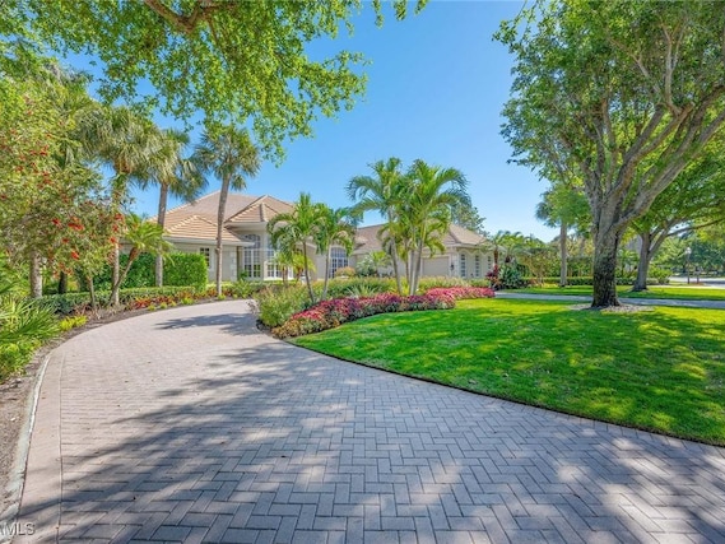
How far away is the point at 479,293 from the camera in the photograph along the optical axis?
18.4 metres

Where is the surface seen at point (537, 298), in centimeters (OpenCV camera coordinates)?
(879, 135, 1731)

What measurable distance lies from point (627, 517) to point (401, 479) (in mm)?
1778

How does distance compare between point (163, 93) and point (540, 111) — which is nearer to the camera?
point (163, 93)

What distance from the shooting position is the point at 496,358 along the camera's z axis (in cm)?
680

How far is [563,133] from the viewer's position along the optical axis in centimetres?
1205

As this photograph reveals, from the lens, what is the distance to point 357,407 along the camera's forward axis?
4.94 m

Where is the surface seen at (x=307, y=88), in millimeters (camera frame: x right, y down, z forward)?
(-1284, -4272, 7848)

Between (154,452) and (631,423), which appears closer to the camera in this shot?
(154,452)

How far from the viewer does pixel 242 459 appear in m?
3.52

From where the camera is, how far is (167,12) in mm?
5566

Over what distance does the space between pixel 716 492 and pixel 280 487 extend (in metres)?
3.87

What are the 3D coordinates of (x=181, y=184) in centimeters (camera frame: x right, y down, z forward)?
(-1025, -497, 1888)

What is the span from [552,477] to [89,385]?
7.12m

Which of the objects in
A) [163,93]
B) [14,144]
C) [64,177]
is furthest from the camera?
[163,93]

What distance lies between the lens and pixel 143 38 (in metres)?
6.64

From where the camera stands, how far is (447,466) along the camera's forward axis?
3392mm

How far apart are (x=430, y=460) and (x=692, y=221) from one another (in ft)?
82.7

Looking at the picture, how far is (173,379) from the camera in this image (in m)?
6.15

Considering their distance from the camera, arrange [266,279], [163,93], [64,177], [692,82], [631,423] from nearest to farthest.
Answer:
1. [631,423]
2. [64,177]
3. [163,93]
4. [692,82]
5. [266,279]

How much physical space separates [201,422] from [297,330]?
5.52 meters

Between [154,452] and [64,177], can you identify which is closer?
[154,452]

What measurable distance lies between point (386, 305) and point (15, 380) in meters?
10.1
